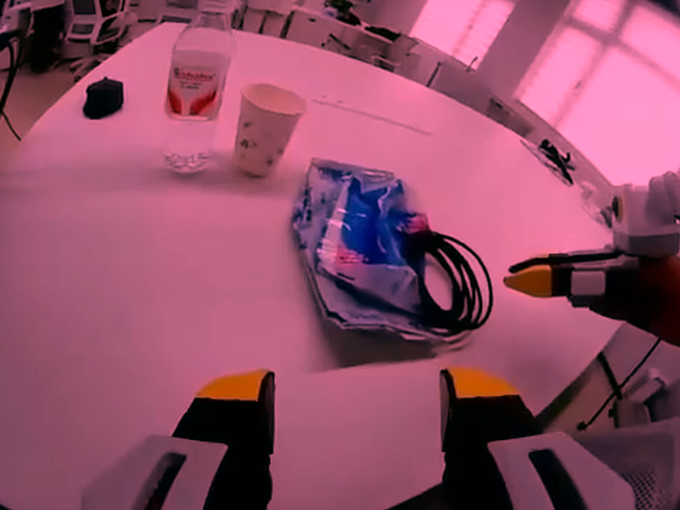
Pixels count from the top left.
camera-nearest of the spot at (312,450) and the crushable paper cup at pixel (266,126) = the spot at (312,450)
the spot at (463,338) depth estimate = 0.259 meters
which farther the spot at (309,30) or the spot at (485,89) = the spot at (309,30)
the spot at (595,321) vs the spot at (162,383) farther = the spot at (595,321)
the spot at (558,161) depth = 1.375 meters
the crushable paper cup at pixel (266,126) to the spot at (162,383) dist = 0.225 meters
